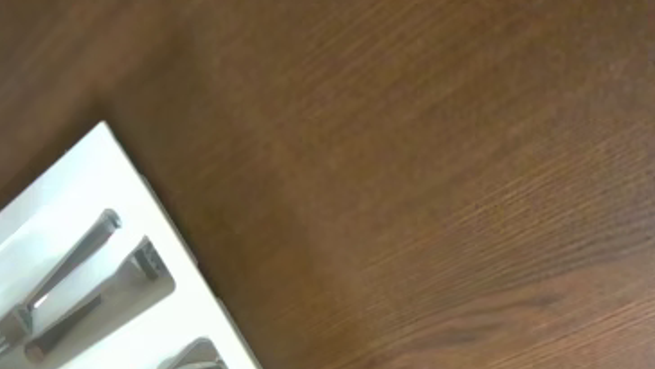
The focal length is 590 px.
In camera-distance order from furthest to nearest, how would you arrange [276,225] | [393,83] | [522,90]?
1. [276,225]
2. [393,83]
3. [522,90]

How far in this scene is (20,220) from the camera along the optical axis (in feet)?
1.287

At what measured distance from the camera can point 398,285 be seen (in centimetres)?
36.7

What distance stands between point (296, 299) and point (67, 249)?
0.602 ft

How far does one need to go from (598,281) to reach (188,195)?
0.868ft

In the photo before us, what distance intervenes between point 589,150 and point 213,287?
0.255 metres

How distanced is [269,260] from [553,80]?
206 mm

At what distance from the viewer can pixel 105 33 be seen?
1.355ft

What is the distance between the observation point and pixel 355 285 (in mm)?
376

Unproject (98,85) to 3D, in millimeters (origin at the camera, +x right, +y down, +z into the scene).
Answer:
(-167, -72, 419)

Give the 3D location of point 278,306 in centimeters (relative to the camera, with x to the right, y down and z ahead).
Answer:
(-3.4, 8.3, 39.4)

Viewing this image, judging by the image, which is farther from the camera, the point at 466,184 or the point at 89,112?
the point at 89,112

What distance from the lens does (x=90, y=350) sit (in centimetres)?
40.2

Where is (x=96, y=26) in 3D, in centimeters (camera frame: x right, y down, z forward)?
(-16.6, -11.3, 41.4)

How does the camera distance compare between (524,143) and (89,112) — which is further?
(89,112)

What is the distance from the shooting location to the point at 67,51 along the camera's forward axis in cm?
42.4

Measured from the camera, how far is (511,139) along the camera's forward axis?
0.339m

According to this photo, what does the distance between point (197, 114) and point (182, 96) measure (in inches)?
0.65

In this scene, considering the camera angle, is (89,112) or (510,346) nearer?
(510,346)

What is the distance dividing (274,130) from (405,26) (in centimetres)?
10.4

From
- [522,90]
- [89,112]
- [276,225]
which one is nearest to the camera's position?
[522,90]

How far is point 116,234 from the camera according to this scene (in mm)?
418

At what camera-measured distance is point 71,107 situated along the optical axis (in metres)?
0.428
